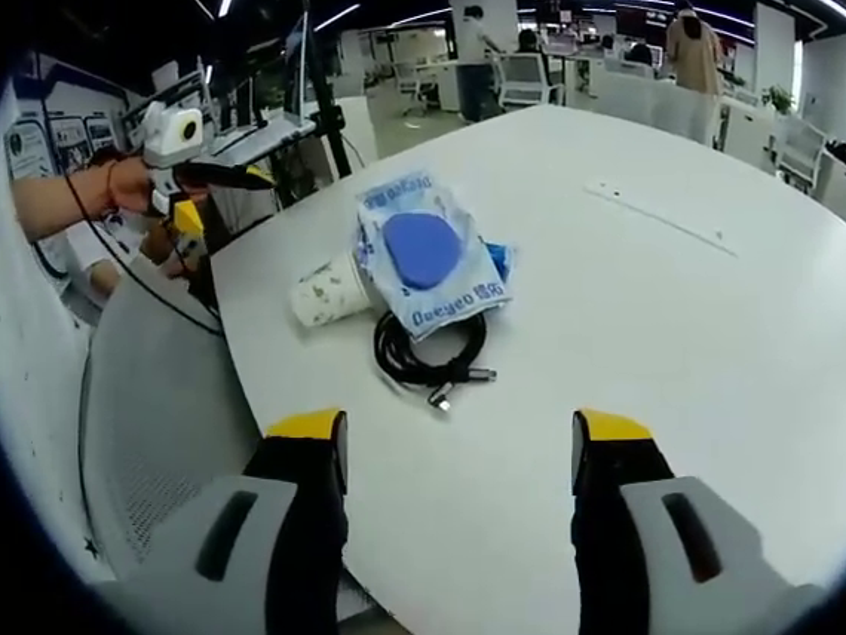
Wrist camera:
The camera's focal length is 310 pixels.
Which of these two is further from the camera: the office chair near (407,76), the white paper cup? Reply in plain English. It's the office chair.
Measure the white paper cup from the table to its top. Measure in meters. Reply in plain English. Its top is 0.065 m up.
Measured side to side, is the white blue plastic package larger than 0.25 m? No.
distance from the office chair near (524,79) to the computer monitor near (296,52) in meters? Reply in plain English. Somewhere around 2.544 m.
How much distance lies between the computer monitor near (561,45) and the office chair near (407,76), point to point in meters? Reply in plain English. approx 2.596 m
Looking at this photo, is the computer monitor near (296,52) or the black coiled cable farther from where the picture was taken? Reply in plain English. The more distant is the computer monitor.
